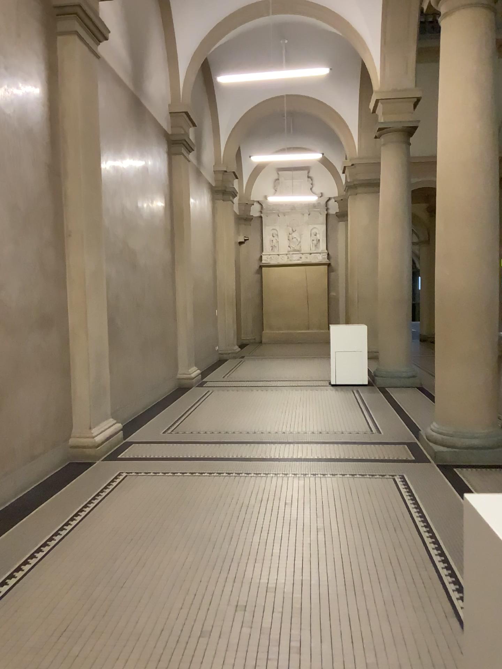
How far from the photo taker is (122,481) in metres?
4.50

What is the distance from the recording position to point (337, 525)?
3564 millimetres

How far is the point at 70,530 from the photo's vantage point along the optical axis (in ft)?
11.8

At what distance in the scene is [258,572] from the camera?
2.97 m

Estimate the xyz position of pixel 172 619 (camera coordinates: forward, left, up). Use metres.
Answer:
(2.57, 0.37, -1.33)

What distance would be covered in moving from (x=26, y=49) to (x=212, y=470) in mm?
3701

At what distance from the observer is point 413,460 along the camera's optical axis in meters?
4.72

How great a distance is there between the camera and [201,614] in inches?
103

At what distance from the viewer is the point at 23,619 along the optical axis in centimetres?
261

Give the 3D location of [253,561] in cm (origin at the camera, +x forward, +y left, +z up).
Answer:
(309, -1, -127)

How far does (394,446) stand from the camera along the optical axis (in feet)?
16.3

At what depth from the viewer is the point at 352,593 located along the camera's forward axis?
275 centimetres

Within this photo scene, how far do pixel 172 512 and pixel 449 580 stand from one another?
6.20 ft

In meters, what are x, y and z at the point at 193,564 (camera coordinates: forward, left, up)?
(3.07, 0.32, -1.28)

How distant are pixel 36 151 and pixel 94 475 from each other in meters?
2.72

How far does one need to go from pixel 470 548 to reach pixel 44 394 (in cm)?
426
